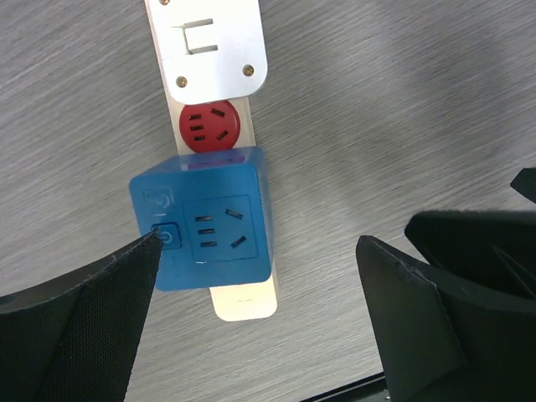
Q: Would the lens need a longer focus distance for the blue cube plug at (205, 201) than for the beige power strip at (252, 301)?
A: no
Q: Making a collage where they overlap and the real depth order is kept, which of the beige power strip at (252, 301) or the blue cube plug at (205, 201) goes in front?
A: the blue cube plug
